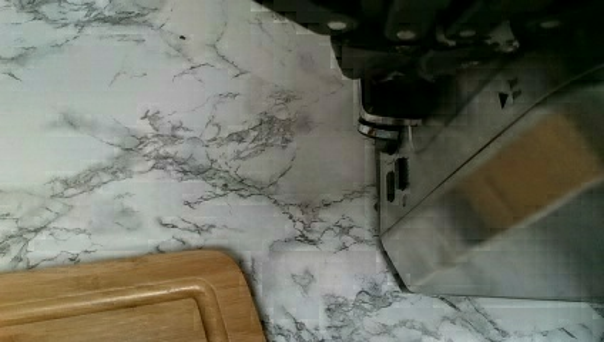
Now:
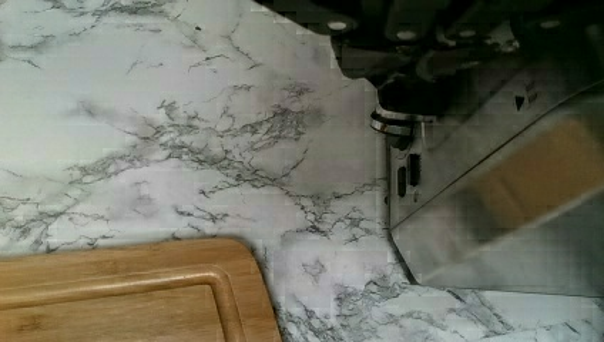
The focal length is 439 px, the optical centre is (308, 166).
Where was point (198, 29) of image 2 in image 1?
[183, 38]
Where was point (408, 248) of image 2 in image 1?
[397, 252]
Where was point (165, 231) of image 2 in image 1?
[149, 244]
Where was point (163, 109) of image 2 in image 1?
[146, 119]
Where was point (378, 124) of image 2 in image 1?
[365, 129]
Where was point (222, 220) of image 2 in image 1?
[208, 231]
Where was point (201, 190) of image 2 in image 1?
[186, 201]
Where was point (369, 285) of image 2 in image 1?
[360, 295]
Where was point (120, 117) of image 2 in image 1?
[102, 129]
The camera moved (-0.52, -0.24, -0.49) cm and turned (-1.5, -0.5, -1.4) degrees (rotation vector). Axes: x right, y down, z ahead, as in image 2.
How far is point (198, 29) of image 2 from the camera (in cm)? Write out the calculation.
In image 1: (183, 38)
Lens distortion: small
Without the rotation = (183, 38) rotated by (1.5, 0.5, 1.4) degrees = (189, 23)
Disparity in x = 189 - 198 = -9 px, too small to triangulate
Depth ≈ 30.2 cm
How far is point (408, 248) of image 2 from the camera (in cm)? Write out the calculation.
In image 1: (397, 252)
Lens distortion: small
Without the rotation = (397, 252) rotated by (1.5, 0.5, 1.4) degrees = (399, 242)
Disparity in x = 399 - 408 = -9 px, too small to triangulate
Depth ≈ 22.3 cm
